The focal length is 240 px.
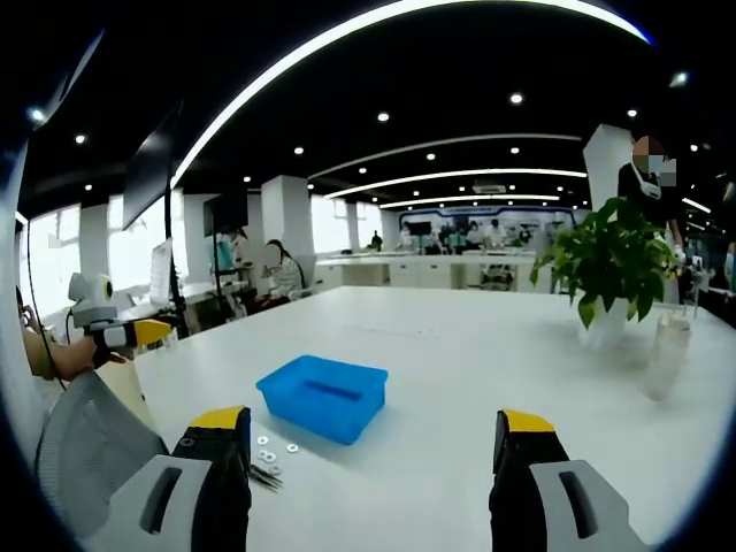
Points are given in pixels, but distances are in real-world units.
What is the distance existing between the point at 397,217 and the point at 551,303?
5183mm

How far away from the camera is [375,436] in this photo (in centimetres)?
27.5

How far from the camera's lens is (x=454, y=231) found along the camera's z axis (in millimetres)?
5122

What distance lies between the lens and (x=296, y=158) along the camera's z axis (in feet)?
11.325

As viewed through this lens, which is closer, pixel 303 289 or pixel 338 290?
pixel 338 290

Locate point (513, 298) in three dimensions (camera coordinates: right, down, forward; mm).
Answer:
(584, 18, 874)

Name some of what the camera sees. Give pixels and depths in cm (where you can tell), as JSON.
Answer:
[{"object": "clear cup", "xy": [667, 351]}, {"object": "plant", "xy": [610, 269]}, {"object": "container", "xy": [324, 395], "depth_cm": 37.1}, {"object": "washers", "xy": [270, 455], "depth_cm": 23.3}]

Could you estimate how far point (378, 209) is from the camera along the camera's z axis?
5408 mm

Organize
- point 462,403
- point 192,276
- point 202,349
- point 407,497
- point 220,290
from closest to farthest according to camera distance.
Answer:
point 407,497, point 462,403, point 202,349, point 220,290, point 192,276

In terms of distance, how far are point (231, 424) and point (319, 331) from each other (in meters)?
0.584

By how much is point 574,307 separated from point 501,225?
191.88 inches

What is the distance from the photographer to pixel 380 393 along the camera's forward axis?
12.39 inches

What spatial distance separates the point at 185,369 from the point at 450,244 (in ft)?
17.654

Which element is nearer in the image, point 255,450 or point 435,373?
point 255,450

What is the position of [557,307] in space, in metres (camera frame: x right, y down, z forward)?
(0.675, 0.049, 0.689)

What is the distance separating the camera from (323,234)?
17.094 feet

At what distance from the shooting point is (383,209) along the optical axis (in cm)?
545.1

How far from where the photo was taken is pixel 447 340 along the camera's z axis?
0.557 meters
